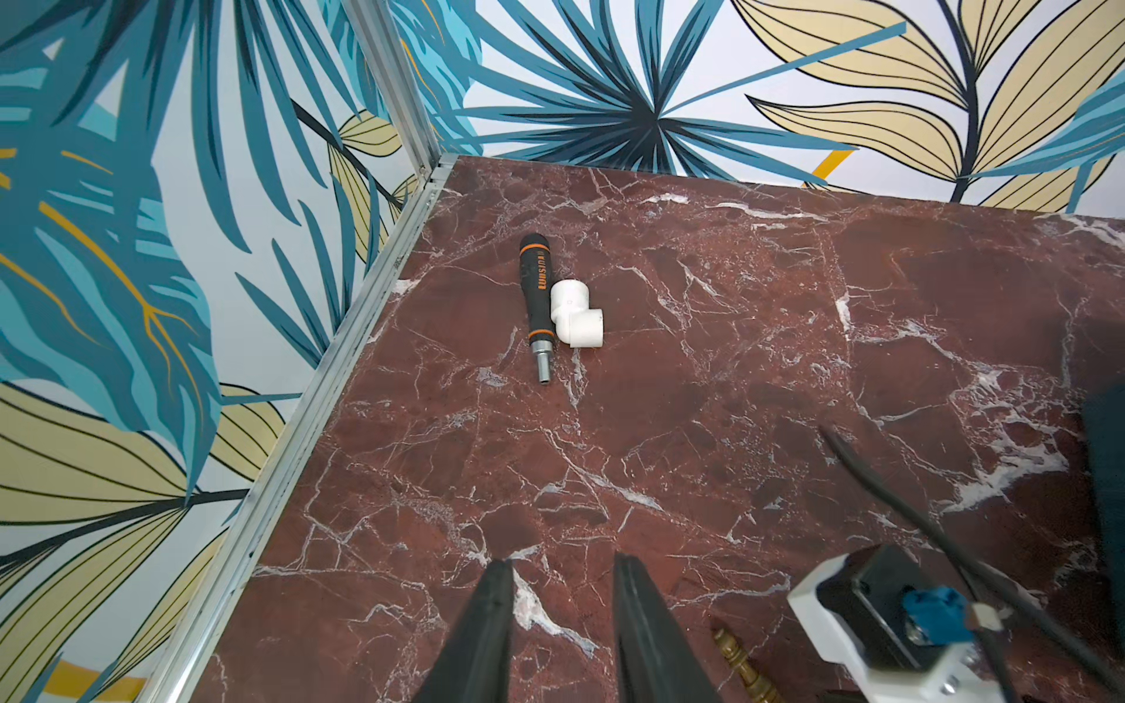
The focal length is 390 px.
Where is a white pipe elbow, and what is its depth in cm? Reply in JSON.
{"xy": [576, 320], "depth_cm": 36.4}
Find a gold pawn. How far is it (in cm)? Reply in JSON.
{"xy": [752, 675], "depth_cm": 25.6}
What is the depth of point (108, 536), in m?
0.287
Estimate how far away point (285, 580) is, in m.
0.311
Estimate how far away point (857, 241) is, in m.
0.422
